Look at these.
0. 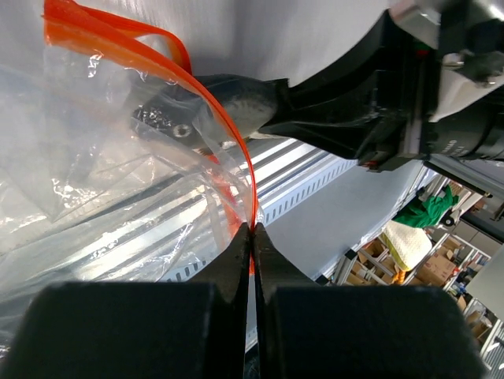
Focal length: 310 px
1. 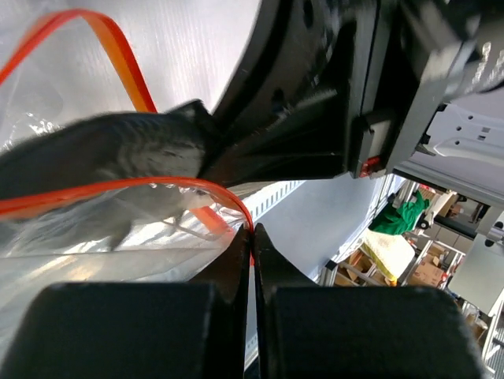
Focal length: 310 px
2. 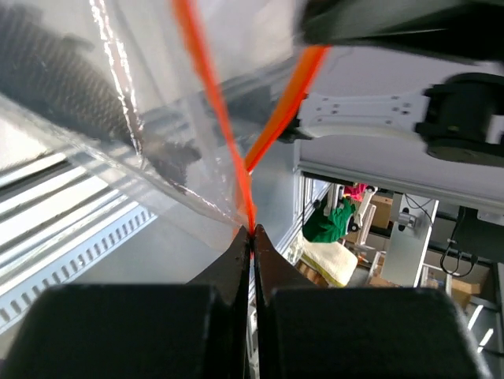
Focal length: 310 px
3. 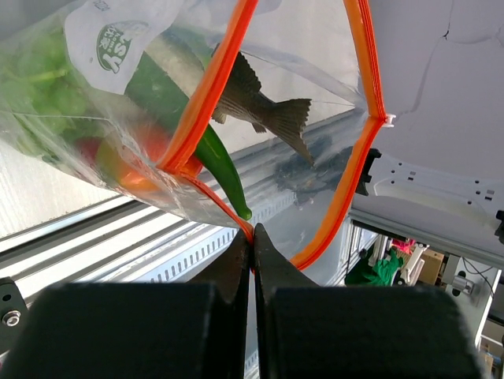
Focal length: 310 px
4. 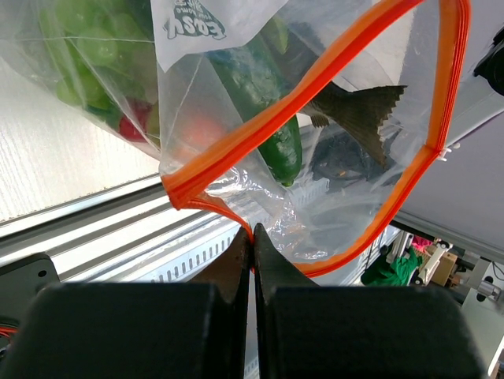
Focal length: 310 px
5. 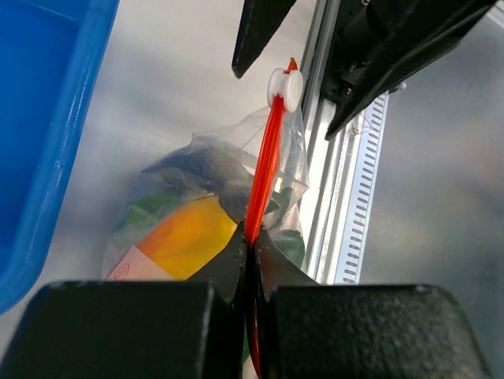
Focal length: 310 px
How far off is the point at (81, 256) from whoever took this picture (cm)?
28.9
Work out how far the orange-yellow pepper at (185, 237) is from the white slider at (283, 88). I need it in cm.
8.9
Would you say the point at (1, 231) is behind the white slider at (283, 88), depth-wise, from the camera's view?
yes
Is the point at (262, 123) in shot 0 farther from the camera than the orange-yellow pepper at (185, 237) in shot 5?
yes
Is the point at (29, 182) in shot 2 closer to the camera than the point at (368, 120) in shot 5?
yes
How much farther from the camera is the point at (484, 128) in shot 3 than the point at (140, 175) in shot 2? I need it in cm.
27.2
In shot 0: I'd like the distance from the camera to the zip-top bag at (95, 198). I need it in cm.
20.8
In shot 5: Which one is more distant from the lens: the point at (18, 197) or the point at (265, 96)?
point at (265, 96)
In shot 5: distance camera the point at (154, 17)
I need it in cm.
35.2
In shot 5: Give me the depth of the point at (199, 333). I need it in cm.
3.4
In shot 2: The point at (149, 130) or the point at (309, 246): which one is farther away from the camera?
point at (309, 246)
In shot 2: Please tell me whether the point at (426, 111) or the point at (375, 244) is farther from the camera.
point at (375, 244)
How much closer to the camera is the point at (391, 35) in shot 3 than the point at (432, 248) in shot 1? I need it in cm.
349.9
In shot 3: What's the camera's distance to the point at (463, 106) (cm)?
68.3
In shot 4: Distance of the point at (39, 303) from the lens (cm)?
3.4
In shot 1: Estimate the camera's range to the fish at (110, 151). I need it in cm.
11.5
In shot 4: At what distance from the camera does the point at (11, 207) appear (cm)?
23.1
